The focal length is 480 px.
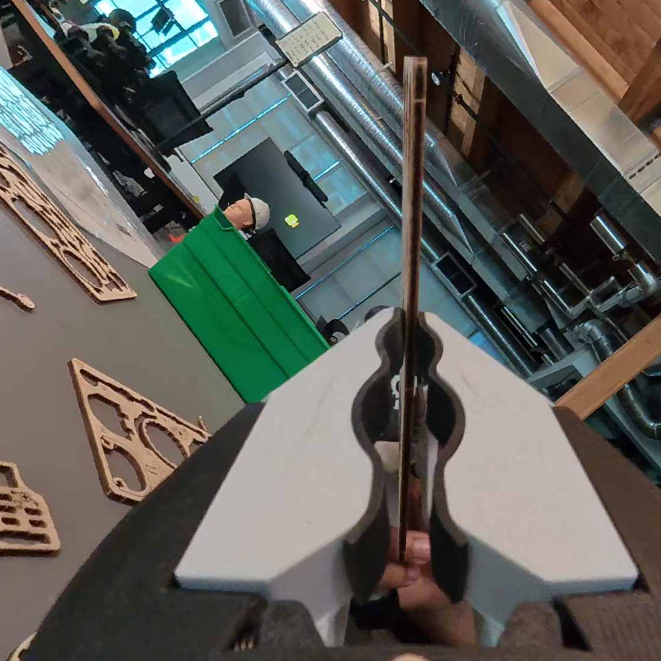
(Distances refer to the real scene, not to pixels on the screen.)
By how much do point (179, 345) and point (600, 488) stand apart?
437 millimetres

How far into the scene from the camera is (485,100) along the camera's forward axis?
4201 millimetres

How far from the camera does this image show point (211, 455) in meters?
0.087

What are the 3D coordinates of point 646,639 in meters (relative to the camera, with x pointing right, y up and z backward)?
(0.038, -0.037, -0.050)

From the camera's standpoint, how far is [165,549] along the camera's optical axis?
7.1 cm

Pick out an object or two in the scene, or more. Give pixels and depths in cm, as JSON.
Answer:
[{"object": "green bin", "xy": [235, 281], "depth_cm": 53.7}, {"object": "thin wooden sheet", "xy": [414, 187], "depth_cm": 12.8}]

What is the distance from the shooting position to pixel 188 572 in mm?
68

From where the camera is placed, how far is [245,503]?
0.076m

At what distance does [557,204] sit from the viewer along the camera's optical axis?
409.0cm

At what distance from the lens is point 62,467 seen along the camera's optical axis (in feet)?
0.667

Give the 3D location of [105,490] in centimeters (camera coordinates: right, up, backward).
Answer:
(-8.8, -6.6, -21.3)

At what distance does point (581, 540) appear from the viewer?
0.062 m
